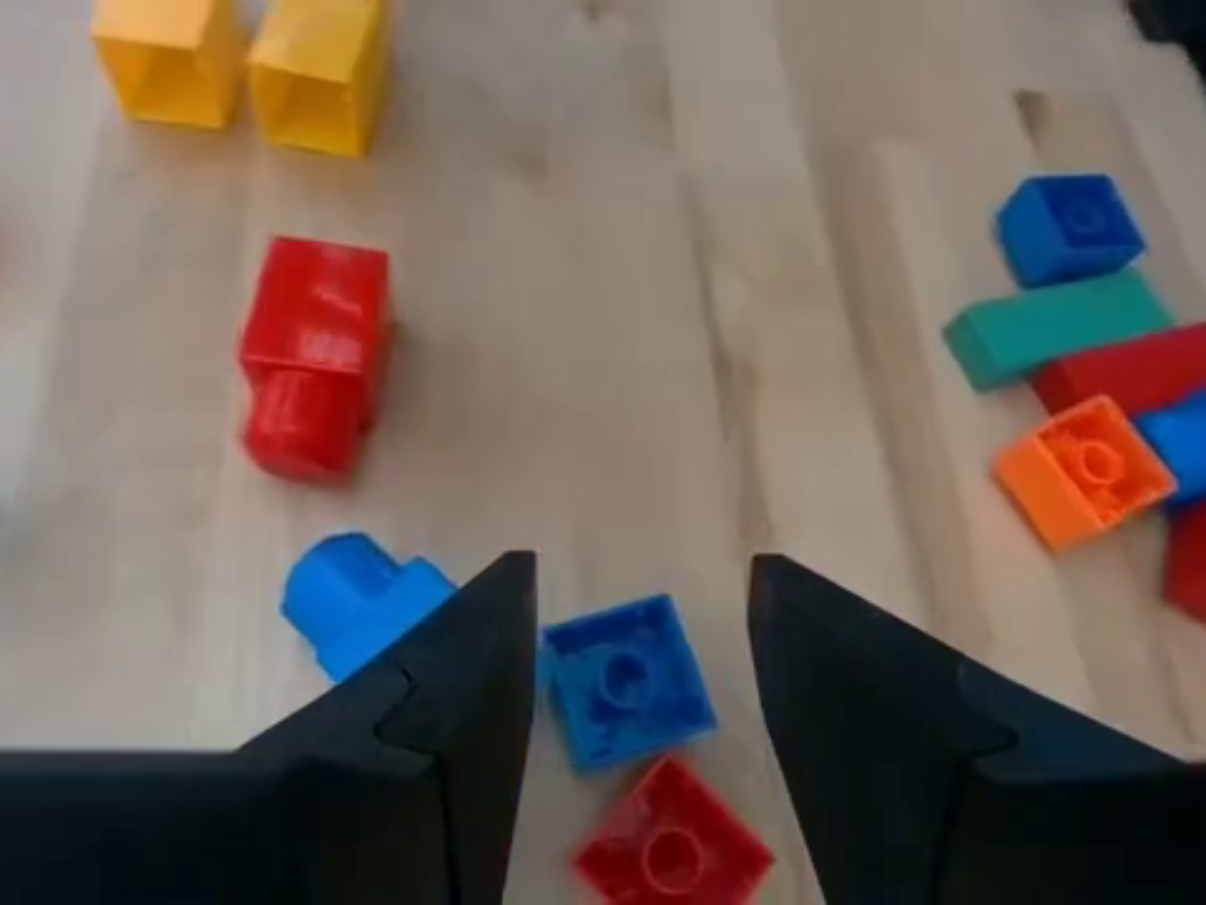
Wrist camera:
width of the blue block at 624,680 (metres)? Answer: 0.034
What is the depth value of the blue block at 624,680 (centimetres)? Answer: 18.7
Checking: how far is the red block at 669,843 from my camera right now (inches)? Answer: 6.8
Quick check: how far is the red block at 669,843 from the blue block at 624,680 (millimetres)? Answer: 35
